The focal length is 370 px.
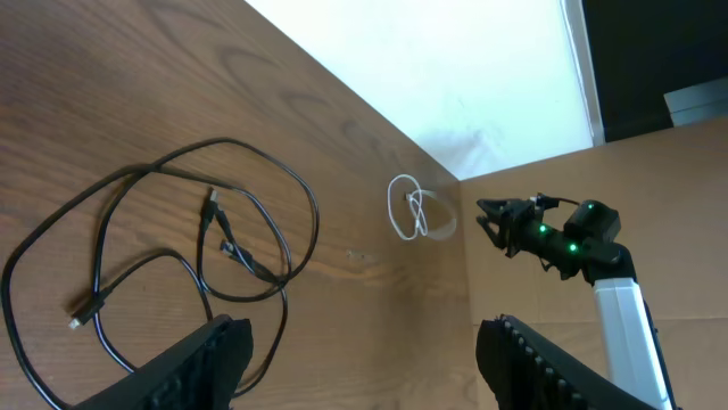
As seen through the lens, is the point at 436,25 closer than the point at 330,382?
No

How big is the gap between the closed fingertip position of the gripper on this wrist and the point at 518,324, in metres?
0.04

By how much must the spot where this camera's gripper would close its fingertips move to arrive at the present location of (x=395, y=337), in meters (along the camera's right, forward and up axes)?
(0.051, 0.557, -0.199)

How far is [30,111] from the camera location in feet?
0.92

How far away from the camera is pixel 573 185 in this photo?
2.997ft

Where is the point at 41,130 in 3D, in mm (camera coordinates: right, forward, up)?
(-254, 285, 59)

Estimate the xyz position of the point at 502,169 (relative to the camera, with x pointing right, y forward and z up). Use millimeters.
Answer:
(378, 1031, 102)

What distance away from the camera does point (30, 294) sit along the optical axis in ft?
0.86

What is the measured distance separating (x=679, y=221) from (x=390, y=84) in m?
0.68

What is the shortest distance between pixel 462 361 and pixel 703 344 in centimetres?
46.7

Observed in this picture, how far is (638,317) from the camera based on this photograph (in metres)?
0.48

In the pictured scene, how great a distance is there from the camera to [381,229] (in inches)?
26.92

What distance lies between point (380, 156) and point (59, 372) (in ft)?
1.87

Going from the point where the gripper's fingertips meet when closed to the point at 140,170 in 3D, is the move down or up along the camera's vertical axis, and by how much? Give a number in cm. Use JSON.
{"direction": "up", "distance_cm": 6.7}

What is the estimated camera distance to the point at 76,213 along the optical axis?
294 millimetres

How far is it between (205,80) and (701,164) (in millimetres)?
961

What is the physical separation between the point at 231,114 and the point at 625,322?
0.57 m

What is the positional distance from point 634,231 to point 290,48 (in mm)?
813

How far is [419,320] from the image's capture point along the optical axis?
736 millimetres

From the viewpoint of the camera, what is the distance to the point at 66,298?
27.9 centimetres

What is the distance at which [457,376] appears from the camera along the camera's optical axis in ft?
2.77

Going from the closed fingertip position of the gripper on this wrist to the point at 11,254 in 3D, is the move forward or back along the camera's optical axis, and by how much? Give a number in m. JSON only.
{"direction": "forward", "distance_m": 0.163}

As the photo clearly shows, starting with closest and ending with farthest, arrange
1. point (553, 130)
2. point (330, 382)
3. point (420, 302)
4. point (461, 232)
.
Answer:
point (330, 382), point (420, 302), point (553, 130), point (461, 232)

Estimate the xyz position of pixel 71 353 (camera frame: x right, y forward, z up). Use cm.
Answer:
(-22.3, 27.5, -11.1)

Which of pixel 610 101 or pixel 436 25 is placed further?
pixel 610 101

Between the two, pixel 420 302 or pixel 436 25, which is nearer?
pixel 436 25

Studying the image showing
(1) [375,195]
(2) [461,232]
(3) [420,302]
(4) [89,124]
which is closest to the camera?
(4) [89,124]
